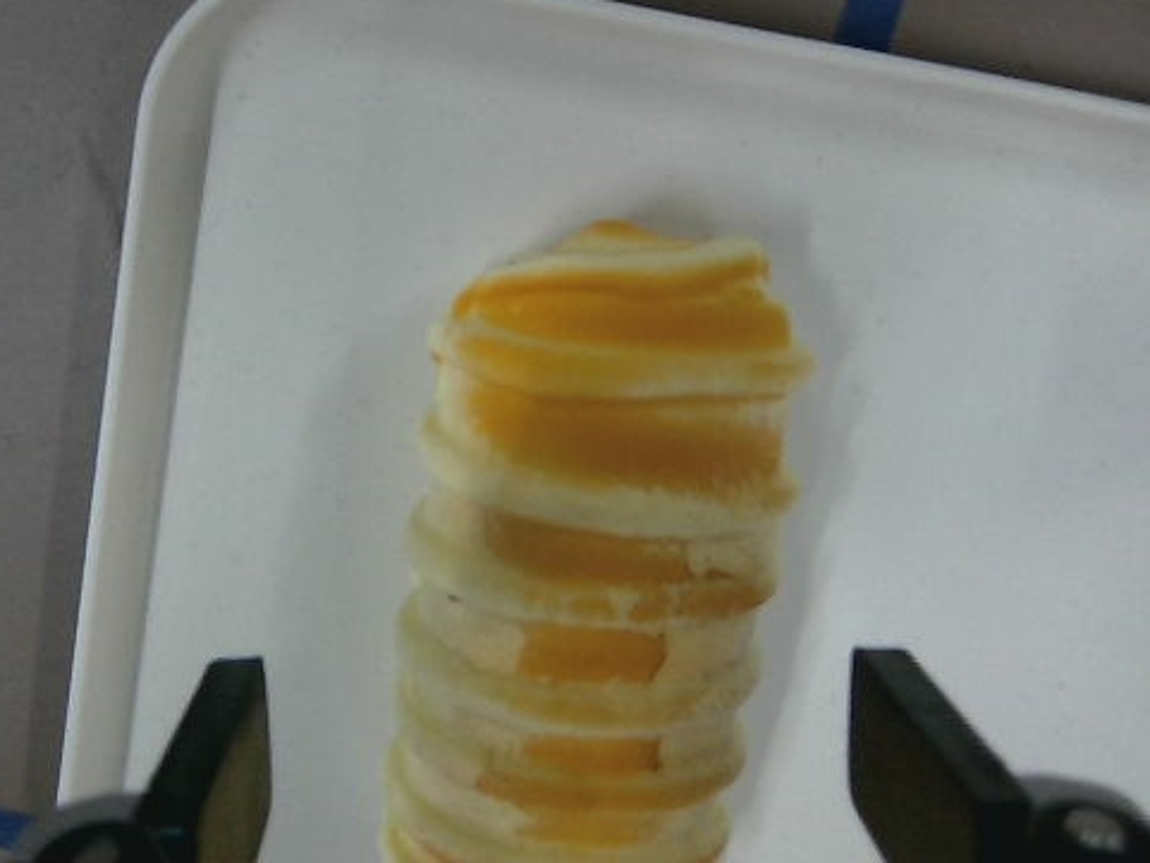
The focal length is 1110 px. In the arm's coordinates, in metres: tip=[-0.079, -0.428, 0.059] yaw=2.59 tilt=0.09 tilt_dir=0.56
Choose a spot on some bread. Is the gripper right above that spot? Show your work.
Bread: at (603, 505)
Going straight down, the gripper lands at: (551, 634)
Offset right in the image ~ 0.008 m
Offset up in the image ~ 0.023 m
Image right, in the arm's axes = (cos(yaw), sin(yaw)) = (cos(2.59), sin(2.59)) = (-0.852, 0.524)
Image up, in the arm's axes = (-sin(yaw), cos(yaw)) = (-0.524, -0.852)
Move = offset right * image right + offset up * image up = 0.008 * (-0.852, 0.524) + 0.023 * (-0.524, -0.852) = (-0.019, -0.015) m
New position = tip + move = (-0.079, -0.428) + (-0.019, -0.015) = (-0.098, -0.443) m
Length of the move = sqrt((-0.019)**2 + (-0.015)**2) = 0.024 m
Lined up (within 0.02 m)? 0.024 >= 0.02, so no
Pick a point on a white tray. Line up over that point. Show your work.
White tray: at (1041, 431)
Going straight down, the gripper lands at: (551, 634)
Offset right in the image ~ 0.095 m
Offset up in the image ~ 0.021 m
Image right, in the arm's axes = (cos(yaw), sin(yaw)) = (cos(2.59), sin(2.59)) = (-0.852, 0.524)
Image up, in the arm's axes = (-sin(yaw), cos(yaw)) = (-0.524, -0.852)
Move = offset right * image right + offset up * image up = 0.095 * (-0.852, 0.524) + 0.021 * (-0.524, -0.852) = (-0.092, 0.032) m
New position = tip + move = (-0.079, -0.428) + (-0.092, 0.032) = (-0.171, -0.396) m
Length of the move = sqrt((-0.092)**2 + 0.032**2) = 0.097 m
Lined up before moving (within 0.02 m)? 0.097 >= 0.02, so no
